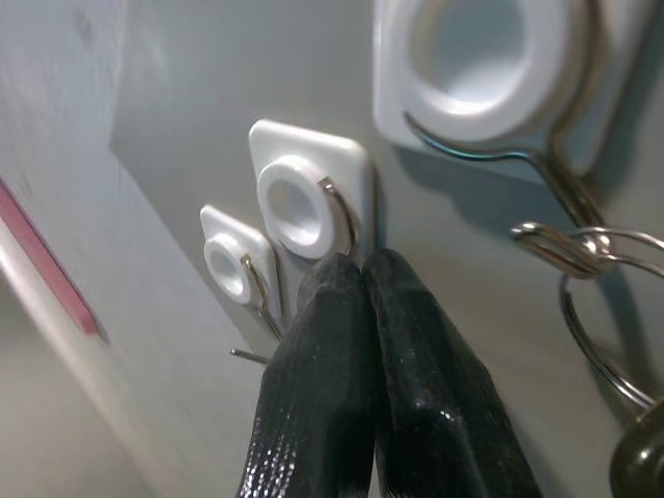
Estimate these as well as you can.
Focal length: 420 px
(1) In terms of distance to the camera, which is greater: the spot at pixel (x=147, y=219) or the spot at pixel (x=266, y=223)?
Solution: The spot at pixel (x=147, y=219).
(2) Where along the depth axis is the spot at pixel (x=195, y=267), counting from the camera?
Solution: 0.212 meters.
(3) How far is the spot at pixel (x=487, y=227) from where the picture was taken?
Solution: 0.085 meters.
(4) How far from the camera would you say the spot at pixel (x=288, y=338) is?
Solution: 0.067 meters.
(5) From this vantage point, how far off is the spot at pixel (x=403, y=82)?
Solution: 0.076 meters.
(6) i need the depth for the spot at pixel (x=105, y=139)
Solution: 0.223 meters.
